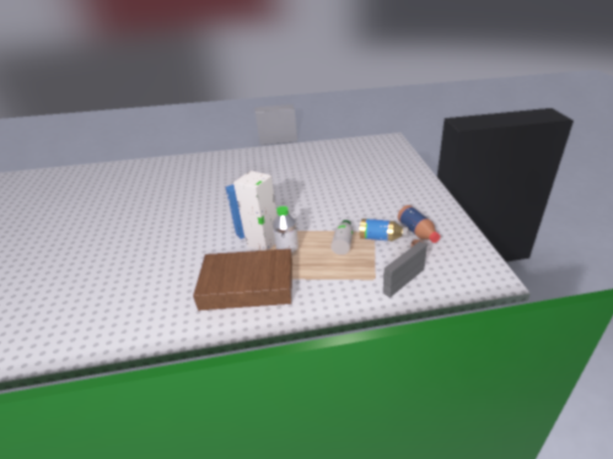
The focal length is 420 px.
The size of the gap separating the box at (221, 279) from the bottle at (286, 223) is 27 mm.
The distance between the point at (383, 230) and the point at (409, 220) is 94 mm.
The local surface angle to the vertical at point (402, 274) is 1 deg.
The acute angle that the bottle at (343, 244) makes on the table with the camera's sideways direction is 78 deg.
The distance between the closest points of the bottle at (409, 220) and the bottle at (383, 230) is 14 mm.
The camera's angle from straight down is 56 deg.
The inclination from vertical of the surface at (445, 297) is 90 deg.
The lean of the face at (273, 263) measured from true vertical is 90 deg.
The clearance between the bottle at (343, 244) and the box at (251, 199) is 161 mm.
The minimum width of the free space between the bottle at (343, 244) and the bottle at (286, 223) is 94 mm.
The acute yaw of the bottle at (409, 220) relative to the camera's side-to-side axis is 66 deg.
